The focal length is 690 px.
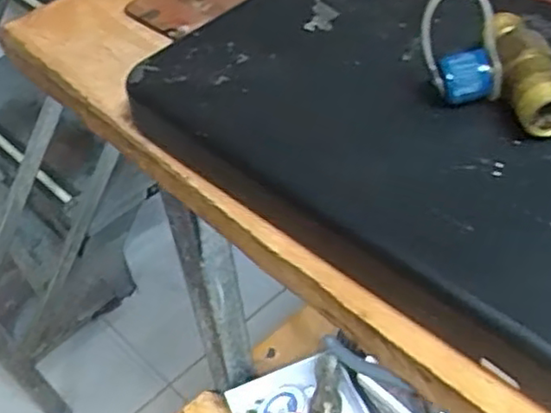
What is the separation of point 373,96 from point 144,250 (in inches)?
57.68

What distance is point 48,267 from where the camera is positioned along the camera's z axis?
1451 millimetres

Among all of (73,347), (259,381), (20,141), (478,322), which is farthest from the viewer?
(73,347)

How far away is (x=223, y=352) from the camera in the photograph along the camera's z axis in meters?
0.56

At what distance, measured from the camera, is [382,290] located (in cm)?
19.7

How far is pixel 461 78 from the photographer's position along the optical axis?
0.686 feet

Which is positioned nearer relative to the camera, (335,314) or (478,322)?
(478,322)

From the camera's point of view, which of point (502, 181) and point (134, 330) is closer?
point (502, 181)

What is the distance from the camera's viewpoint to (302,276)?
214 millimetres

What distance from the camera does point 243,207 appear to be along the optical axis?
23.2 cm

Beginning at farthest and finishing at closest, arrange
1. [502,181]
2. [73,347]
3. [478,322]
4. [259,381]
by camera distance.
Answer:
[73,347]
[259,381]
[502,181]
[478,322]

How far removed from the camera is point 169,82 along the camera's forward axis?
0.807 feet

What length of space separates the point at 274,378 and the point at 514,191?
432mm

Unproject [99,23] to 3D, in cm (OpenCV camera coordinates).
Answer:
(-7.9, -8.2, 31.6)

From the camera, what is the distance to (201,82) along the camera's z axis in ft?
0.80

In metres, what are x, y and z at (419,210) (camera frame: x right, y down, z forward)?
(0.041, 0.001, 0.194)

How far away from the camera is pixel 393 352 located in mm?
194

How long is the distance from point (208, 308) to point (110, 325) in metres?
1.13

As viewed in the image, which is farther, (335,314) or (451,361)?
(335,314)

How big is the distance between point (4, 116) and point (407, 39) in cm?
129.5

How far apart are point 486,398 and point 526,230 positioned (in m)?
0.05

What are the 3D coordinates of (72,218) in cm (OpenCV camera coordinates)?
(-36.9, 2.2, 126.6)

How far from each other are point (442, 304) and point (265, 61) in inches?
4.53
